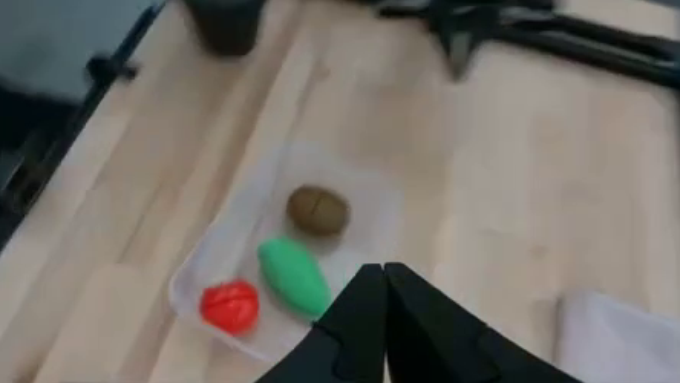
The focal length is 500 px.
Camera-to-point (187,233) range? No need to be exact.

501 millimeters

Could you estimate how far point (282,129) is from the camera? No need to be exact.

579 millimeters

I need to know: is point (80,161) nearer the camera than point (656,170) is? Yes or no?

yes

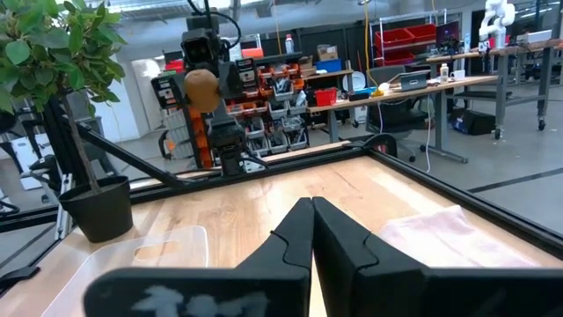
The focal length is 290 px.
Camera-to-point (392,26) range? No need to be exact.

4590 millimeters

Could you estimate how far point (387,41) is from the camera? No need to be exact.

4453 millimeters

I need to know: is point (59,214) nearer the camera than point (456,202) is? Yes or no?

no

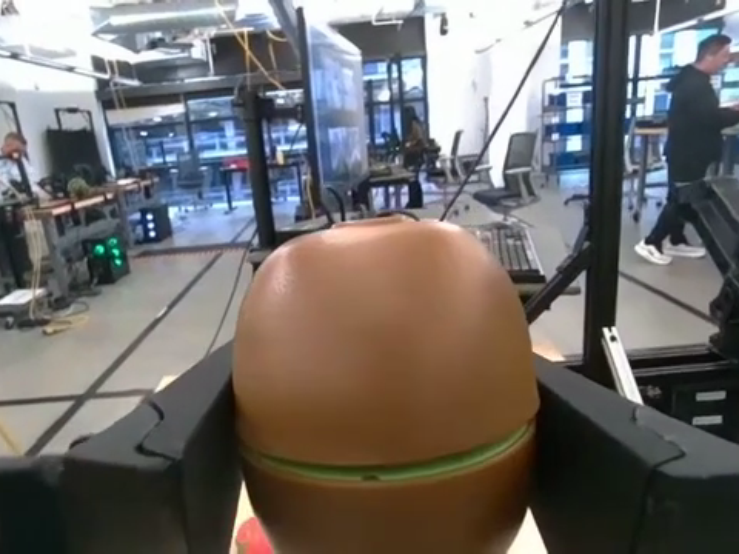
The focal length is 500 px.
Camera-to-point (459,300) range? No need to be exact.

76 millimeters

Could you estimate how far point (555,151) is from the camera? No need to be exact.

5589 millimeters

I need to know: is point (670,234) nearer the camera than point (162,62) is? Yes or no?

yes

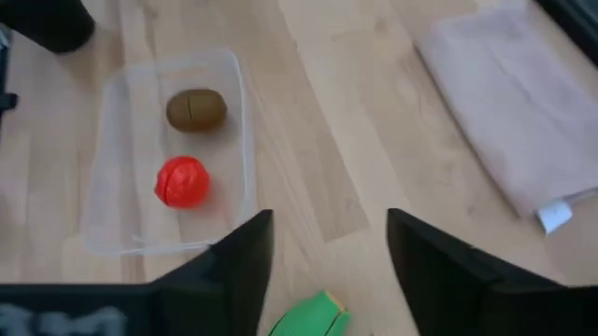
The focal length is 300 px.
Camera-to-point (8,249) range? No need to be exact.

333 millimeters

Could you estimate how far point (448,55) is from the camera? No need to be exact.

341 millimeters

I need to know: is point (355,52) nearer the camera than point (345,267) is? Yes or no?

no

